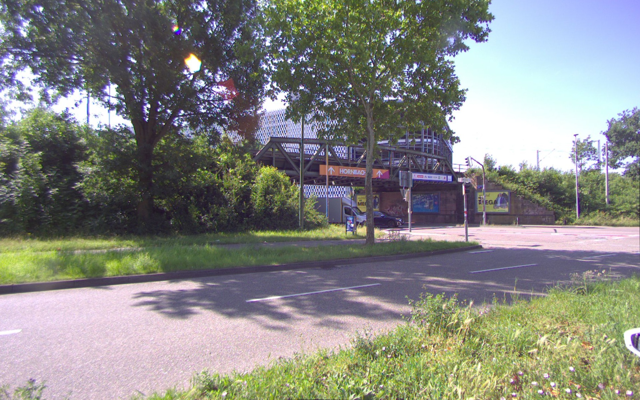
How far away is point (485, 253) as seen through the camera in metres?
12.3

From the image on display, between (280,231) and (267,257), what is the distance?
33.3 ft

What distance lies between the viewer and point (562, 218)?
1517 inches

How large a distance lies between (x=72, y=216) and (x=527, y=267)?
20.3 meters

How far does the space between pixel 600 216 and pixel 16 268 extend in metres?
49.5

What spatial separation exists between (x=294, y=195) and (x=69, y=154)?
14.6m

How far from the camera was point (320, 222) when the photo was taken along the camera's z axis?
78.8 feet

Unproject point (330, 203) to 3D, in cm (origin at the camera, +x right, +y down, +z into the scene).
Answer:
(73, 8, 3094)

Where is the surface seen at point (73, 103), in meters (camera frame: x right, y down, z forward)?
(-11.06, -4.22, 14.56)

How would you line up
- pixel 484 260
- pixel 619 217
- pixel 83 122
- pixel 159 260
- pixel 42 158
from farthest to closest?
pixel 619 217 → pixel 83 122 → pixel 42 158 → pixel 484 260 → pixel 159 260

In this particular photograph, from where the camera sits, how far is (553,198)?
41130 mm

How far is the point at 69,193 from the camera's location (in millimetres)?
18556

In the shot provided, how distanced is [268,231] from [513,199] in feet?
112

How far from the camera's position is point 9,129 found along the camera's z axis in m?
20.1

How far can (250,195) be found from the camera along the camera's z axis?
868 inches

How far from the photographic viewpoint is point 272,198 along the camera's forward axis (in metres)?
22.4

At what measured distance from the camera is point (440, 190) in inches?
1753

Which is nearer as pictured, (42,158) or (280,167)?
(42,158)

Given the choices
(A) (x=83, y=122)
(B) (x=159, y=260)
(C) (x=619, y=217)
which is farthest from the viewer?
(C) (x=619, y=217)

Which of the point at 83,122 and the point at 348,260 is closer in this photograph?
the point at 348,260

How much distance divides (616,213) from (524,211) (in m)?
9.74

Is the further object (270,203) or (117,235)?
(270,203)

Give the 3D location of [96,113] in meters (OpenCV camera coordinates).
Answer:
(-12.38, -4.69, 17.99)
